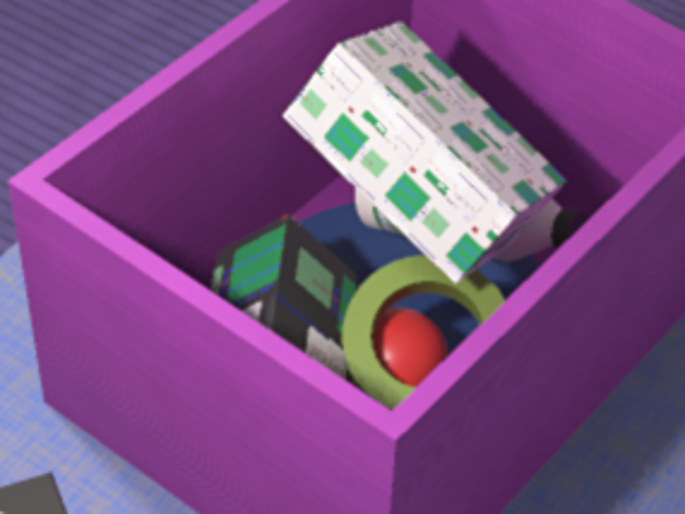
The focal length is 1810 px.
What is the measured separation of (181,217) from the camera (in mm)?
1271

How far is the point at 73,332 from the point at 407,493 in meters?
0.262

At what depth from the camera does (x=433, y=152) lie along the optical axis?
1155 mm

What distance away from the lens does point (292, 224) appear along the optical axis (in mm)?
1241

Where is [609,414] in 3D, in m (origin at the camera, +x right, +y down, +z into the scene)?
(0.191, 0.113, 1.283)

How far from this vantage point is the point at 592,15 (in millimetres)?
1260

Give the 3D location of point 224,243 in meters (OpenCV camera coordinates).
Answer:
(-0.086, -0.010, 1.340)

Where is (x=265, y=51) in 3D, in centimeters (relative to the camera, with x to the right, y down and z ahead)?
(-5.2, -14.0, 124.8)

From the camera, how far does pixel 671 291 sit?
4.230ft

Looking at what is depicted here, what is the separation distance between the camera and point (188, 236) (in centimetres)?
129.3

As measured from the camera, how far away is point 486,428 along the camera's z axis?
1109 millimetres

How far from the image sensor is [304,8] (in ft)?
4.131

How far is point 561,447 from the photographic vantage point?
126.2cm
